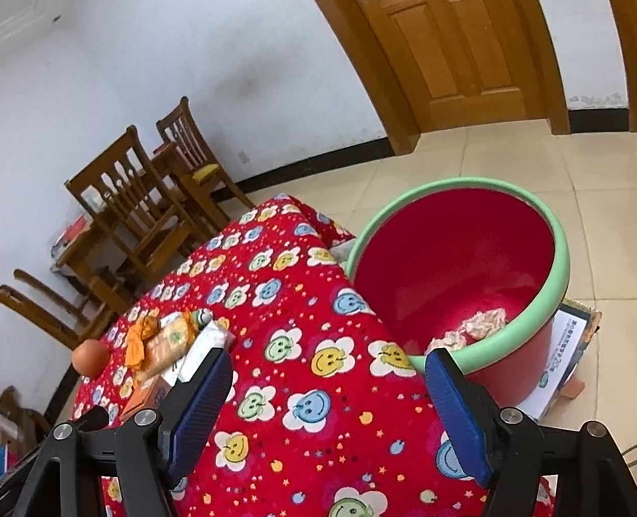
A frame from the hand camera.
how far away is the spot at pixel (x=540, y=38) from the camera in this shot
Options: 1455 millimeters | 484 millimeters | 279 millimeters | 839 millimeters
839 millimeters

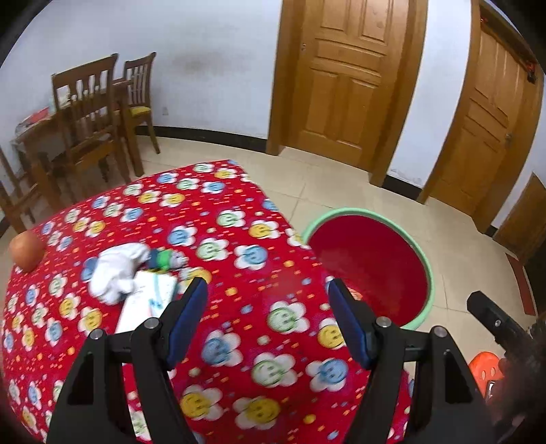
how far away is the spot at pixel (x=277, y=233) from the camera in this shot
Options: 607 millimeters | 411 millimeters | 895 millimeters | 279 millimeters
279 millimeters

